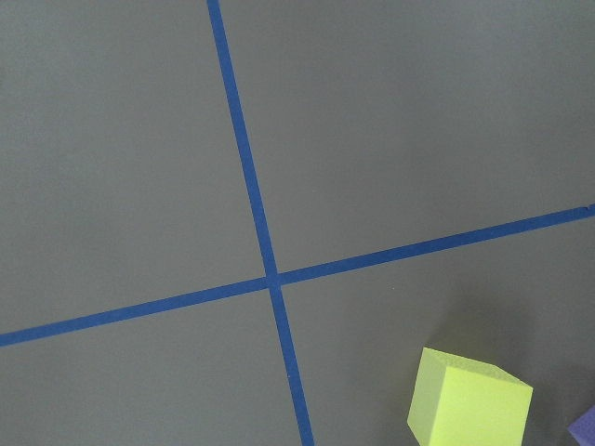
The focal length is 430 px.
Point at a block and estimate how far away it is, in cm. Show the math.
Location: (468, 403)
Edges: (414, 394), (525, 418)
Span in pixels = sqrt((525 - 414)**2 + (418 - 394)**2) = 114 px
Actual span ~ 8.0 cm
Depth = focal length * actual span / span in pixels = 430 * 8.0 / 114 = 30.2 cm
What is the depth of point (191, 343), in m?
0.361
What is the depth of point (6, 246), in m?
0.367
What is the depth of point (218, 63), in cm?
37.1
